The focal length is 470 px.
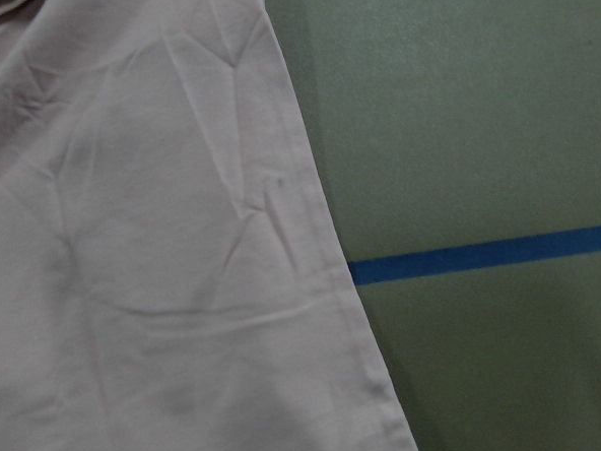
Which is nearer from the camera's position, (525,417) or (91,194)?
(525,417)

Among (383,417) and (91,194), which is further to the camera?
(91,194)

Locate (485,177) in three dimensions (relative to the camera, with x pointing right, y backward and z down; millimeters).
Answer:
(76, -192, -20)

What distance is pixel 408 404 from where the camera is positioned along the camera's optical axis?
0.601 feet

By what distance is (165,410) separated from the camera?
189 millimetres

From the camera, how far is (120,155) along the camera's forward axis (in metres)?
0.20

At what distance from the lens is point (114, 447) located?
18.7 centimetres

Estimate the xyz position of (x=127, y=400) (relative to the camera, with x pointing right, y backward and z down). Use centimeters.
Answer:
(-7.0, -19.1, 7.1)

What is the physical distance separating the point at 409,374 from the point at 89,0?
0.714 feet

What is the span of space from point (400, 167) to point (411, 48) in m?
0.05

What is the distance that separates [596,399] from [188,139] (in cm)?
19.2

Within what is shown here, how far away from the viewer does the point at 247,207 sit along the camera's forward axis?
0.20 meters

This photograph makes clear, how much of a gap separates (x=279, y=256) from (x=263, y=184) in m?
0.03

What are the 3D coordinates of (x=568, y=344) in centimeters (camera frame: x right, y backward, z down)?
(10.3, -18.1, 4.6)

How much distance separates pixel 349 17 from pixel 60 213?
15.3cm

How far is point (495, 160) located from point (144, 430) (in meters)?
0.18

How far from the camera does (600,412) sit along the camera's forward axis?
177 millimetres

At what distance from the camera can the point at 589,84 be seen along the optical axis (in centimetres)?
19.3

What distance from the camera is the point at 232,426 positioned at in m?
0.19

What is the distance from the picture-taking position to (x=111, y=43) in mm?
212
